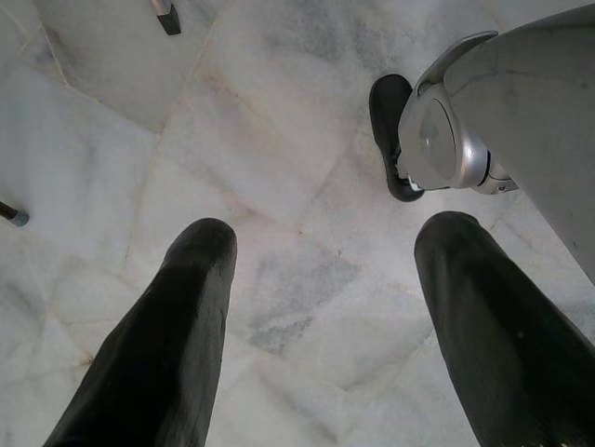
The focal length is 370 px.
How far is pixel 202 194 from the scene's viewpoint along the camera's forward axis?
0.616 metres

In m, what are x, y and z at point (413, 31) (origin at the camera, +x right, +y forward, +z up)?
(0.155, 0.519, 0.275)

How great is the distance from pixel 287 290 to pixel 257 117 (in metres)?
0.293

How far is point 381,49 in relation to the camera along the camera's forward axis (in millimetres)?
530

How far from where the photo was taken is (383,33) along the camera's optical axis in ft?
1.715

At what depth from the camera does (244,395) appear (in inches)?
29.31

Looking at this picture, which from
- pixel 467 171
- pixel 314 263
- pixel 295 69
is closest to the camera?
pixel 467 171

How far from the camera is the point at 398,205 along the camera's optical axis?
23.77 inches

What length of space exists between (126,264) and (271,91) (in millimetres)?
395

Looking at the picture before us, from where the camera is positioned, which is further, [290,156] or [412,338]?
[412,338]

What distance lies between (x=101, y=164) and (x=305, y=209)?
0.346m

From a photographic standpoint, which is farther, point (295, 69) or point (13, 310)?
point (13, 310)

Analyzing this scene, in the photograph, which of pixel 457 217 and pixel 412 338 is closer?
pixel 457 217

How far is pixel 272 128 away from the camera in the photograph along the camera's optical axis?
576 millimetres

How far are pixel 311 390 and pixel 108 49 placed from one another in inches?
26.89

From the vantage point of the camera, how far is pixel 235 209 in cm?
62.0

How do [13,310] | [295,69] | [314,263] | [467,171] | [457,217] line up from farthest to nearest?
[13,310], [314,263], [295,69], [467,171], [457,217]

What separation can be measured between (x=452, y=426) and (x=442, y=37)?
69.2 cm

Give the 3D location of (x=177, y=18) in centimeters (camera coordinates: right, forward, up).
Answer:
(-18.0, 52.8, 30.0)

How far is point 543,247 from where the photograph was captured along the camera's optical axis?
0.600 m

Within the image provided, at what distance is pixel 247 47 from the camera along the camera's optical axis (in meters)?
0.541

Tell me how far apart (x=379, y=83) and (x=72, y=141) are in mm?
496

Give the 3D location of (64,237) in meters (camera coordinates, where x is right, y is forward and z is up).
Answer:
(-0.426, 0.661, -0.017)
